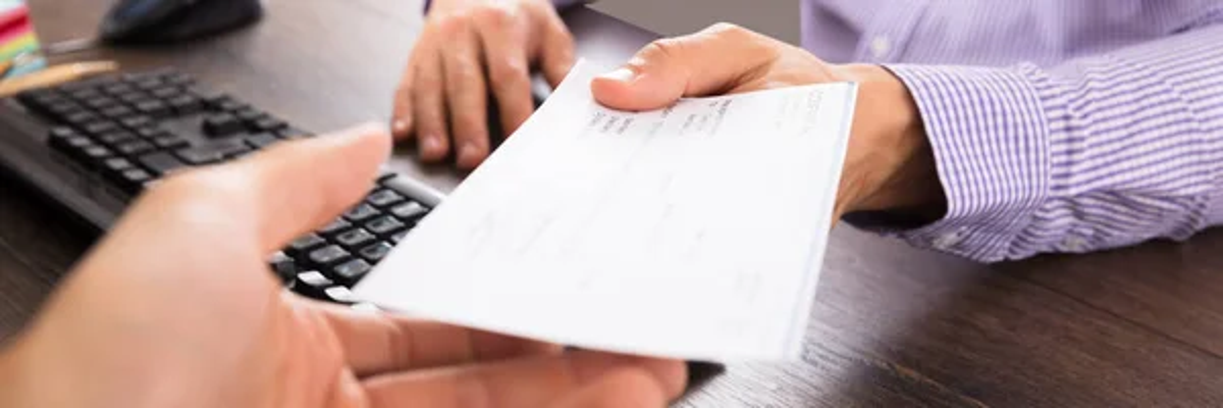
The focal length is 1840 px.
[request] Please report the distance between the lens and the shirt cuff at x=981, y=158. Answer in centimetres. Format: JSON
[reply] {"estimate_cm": 78.0}
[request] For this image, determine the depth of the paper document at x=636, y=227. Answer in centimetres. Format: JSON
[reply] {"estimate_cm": 61.1}
